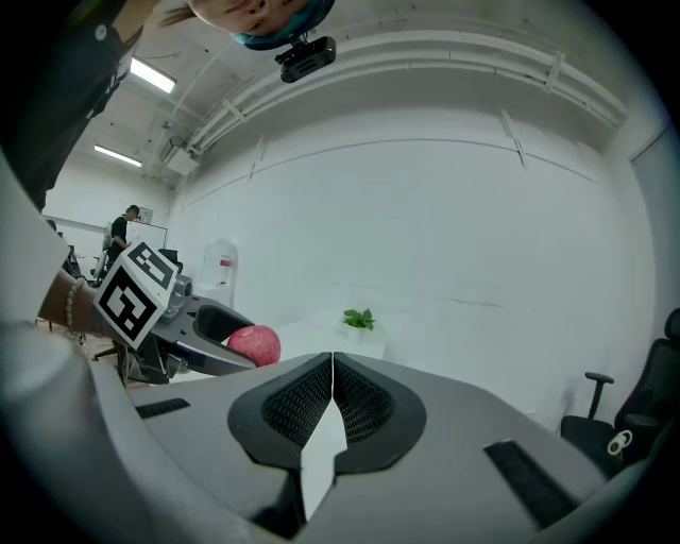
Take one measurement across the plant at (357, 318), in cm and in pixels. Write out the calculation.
Physical size ~ 16.9 cm
Edges: (345, 317), (375, 320)
Apparent size = sqrt((375 - 345)**2 + (320 - 317)**2) = 30 px
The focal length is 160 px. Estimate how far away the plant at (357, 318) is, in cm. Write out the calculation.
Depth = focal length * physical size / apparent size = 160 * 16.9 / 30 = 90.1 cm
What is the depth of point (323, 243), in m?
1.07
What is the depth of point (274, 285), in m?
1.21
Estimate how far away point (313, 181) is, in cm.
115.4
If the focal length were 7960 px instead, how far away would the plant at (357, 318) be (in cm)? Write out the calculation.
Depth = focal length * physical size / apparent size = 7960 * 16.9 / 30 = 4484.1 cm
